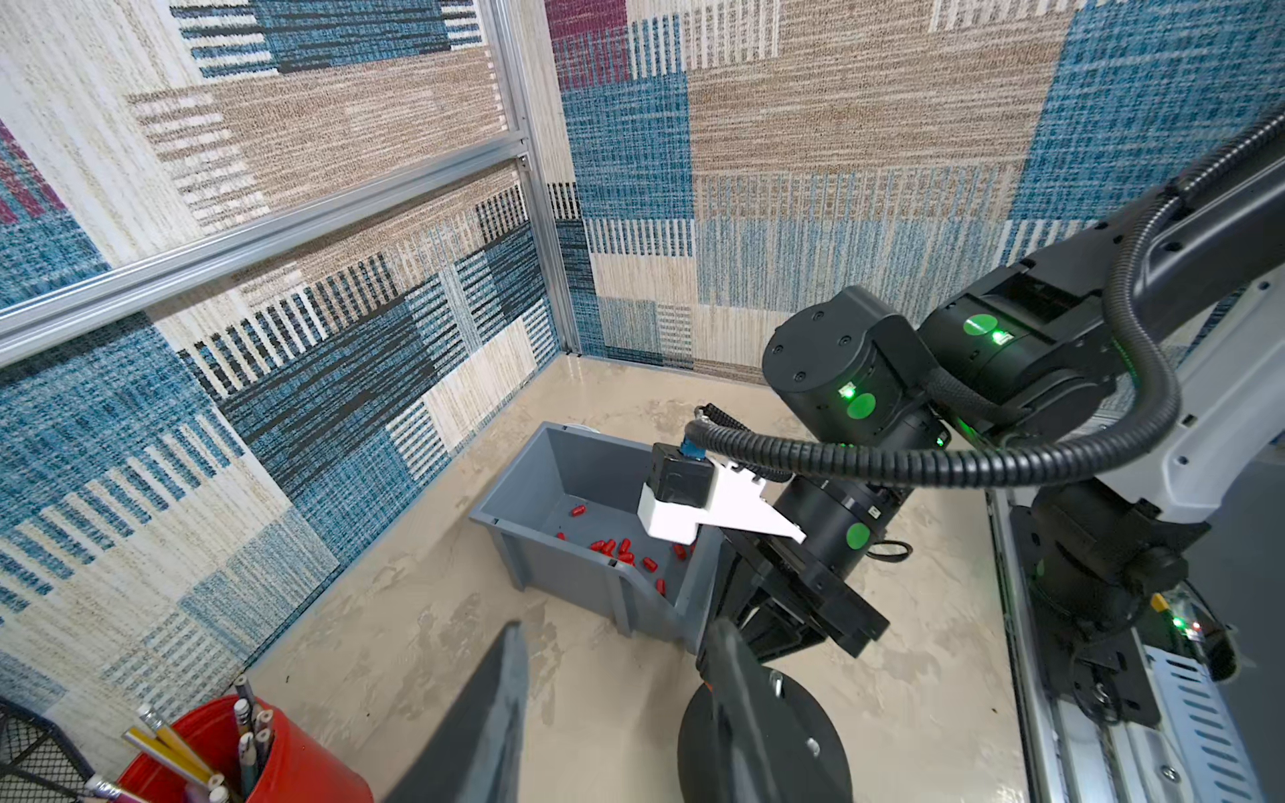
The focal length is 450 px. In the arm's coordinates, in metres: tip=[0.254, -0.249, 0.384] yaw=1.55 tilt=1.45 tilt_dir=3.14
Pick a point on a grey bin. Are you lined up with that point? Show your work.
Grey bin: pixel (556, 581)
Going straight down, the gripper lands: below the image
Gap right in the image ~ -0.127 m
Gap up in the image ~ 0.244 m
Image right, in the arm's axes = (cos(yaw), sin(yaw)) = (cos(1.55), sin(1.55)) = (0.021, 1.000)
Image up, in the arm's axes = (-sin(yaw), cos(yaw)) = (-1.000, 0.021)
Move = gap right * image right + gap up * image up = -0.127 * (0.021, 1.000) + 0.244 * (-1.000, 0.021) = (-0.247, -0.122) m
Target = tip + move = (0.254, -0.249) + (-0.247, -0.122) = (0.007, -0.371) m
Distance to move = sqrt((-0.247)**2 + (-0.122)**2) = 0.275 m
Lined up (within 0.02 m)? 0.275 >= 0.02, so no
